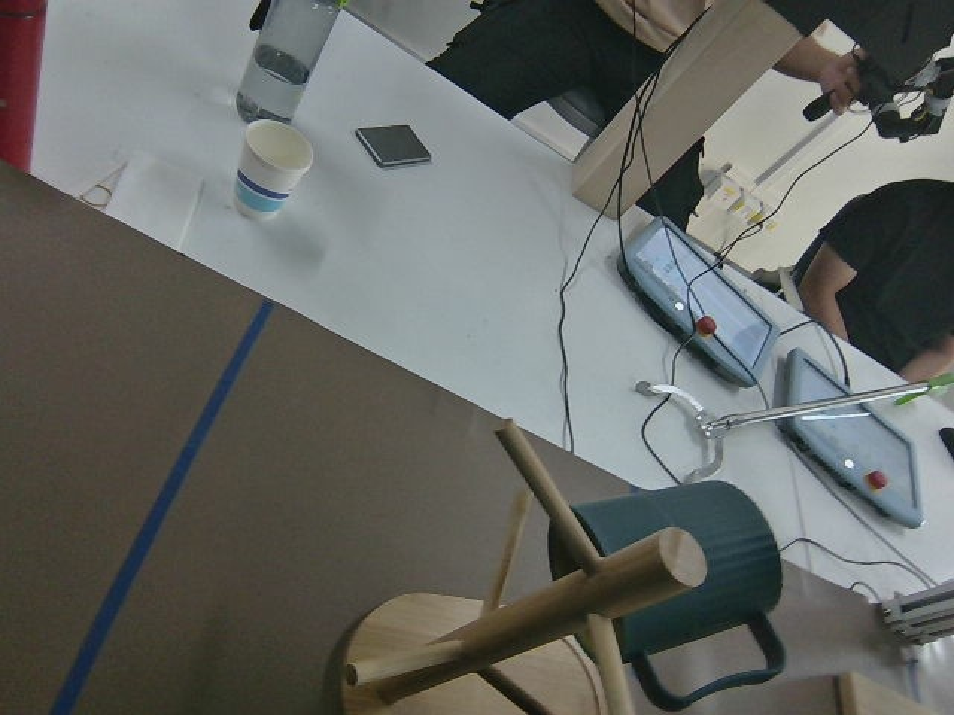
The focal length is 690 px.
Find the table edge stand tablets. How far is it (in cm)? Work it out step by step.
Pixel: (701, 304)
Edge pixels: (628, 241), (767, 358)
Size in the image = sqrt((767 - 628)^2 + (358 - 241)^2) = 182 px
Actual size: about 30.6 cm
Depth = focal length * actual size / size in the image = 690 * 30.6 / 182 = 116.0 cm
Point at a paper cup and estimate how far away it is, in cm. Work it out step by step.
Pixel: (273, 166)
Edge pixels: (262, 220), (284, 122)
Size in the image = sqrt((284 - 262)^2 + (220 - 122)^2) = 100 px
Actual size: about 10.8 cm
Depth = focal length * actual size / size in the image = 690 * 10.8 / 100 = 74.5 cm
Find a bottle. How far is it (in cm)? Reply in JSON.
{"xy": [283, 61], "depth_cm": 78.4}
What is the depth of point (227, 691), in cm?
42.5
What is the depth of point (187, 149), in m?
0.768
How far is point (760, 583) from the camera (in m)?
0.345
